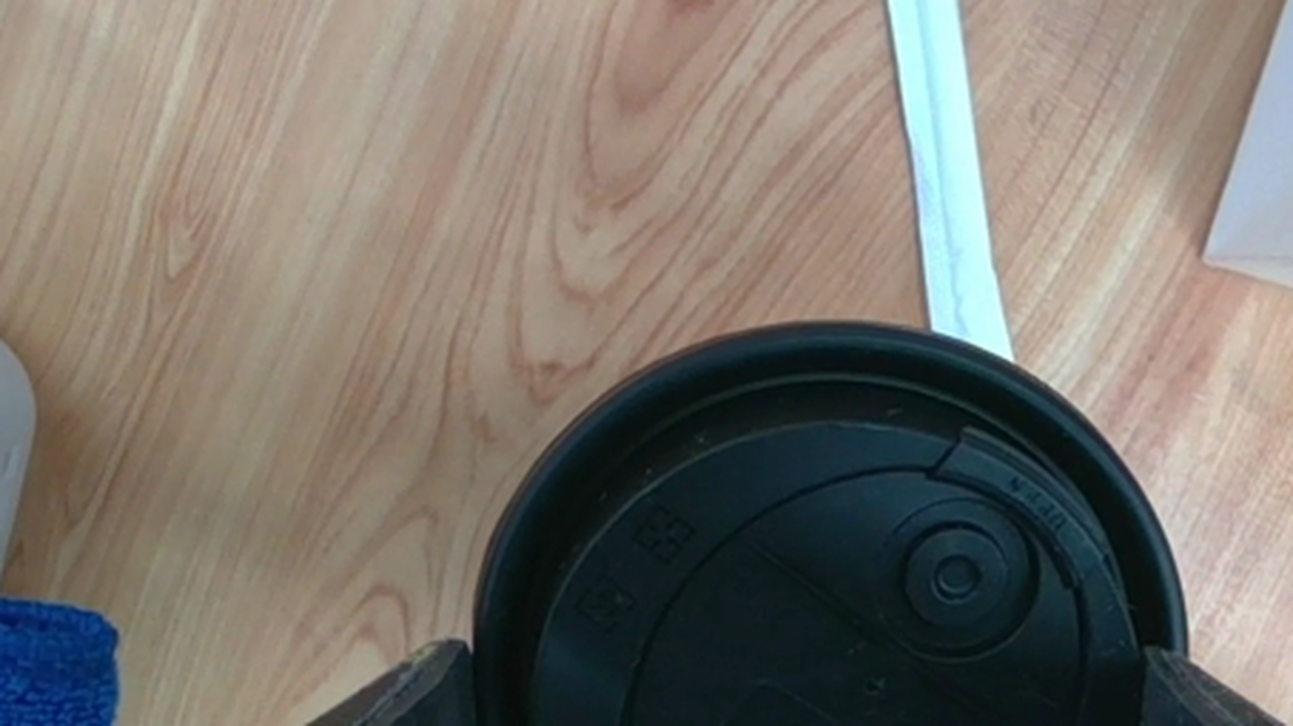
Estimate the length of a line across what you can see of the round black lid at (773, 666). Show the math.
Physical size ≈ 7.7 cm
Endpoints: (479, 666), (1140, 666)
Size in the image = 1140 - 479 = 661 px
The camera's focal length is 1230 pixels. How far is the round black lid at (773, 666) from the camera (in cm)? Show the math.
Depth = focal length * physical size / size in the image = 1230 * 7.7 / 661 = 14.3 cm
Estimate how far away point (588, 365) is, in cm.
23.5
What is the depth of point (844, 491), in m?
0.135
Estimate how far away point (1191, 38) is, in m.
0.222
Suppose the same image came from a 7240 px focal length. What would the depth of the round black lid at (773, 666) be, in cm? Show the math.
Depth = focal length * physical size / size in the image = 7240 * 7.7 / 661 = 84.3 cm
